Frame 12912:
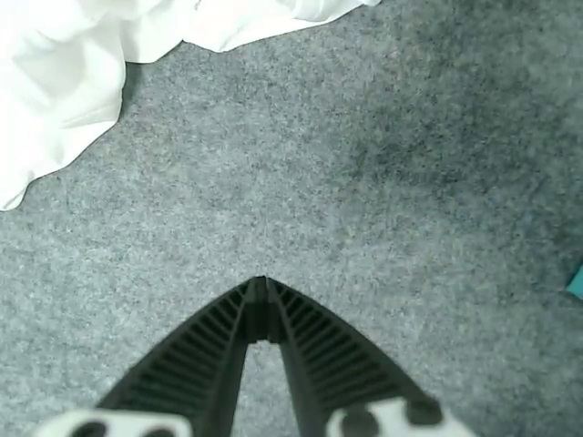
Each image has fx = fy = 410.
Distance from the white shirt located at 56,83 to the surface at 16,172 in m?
0.060 meters.
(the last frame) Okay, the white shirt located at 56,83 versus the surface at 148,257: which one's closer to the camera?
The white shirt located at 56,83.
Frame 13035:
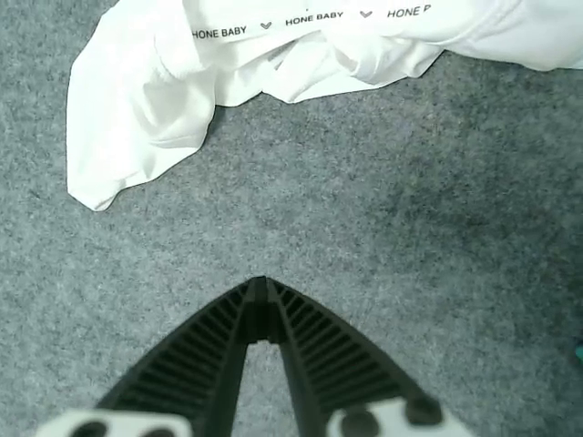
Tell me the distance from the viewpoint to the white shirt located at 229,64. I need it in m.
0.220 meters.
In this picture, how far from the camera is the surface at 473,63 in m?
0.223 meters.
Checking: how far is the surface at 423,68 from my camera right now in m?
0.221 meters.
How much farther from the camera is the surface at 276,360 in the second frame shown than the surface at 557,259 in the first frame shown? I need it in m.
0.040 meters.
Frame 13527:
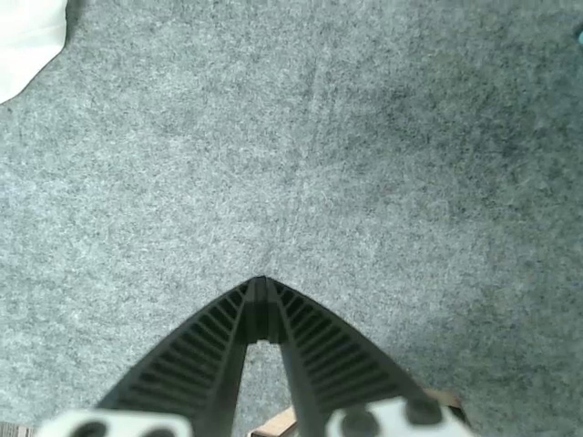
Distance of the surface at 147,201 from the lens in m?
0.214 meters.
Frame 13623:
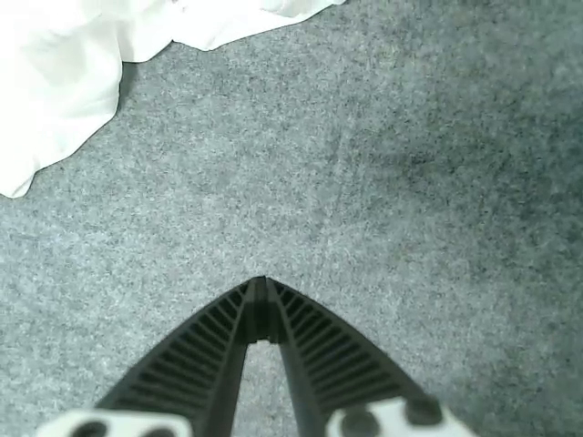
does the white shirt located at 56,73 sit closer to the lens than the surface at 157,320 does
Yes.
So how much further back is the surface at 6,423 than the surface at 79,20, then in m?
0.079 meters.
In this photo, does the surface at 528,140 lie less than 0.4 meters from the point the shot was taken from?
Yes.
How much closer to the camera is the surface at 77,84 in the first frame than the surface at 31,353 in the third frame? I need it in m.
0.065 meters.
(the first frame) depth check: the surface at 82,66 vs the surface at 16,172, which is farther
The surface at 16,172.
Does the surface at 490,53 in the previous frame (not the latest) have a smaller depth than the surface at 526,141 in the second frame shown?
Yes.
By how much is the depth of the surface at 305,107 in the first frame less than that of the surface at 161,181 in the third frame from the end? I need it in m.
0.056 meters.
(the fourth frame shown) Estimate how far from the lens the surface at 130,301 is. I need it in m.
0.233 meters.
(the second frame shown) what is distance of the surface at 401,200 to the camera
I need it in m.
0.229 meters.
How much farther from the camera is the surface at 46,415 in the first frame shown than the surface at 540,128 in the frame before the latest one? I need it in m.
0.042 meters.
